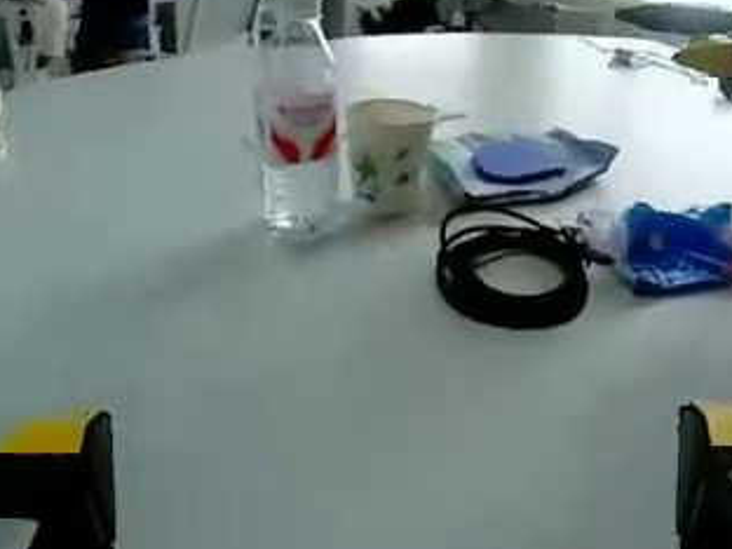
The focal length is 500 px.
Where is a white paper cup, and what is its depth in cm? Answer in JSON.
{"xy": [388, 130], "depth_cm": 35.9}
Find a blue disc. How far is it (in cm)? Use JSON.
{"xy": [517, 160], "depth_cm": 48.5}
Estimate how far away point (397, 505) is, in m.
0.184
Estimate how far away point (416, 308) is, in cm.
30.3
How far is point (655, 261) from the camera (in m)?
0.341
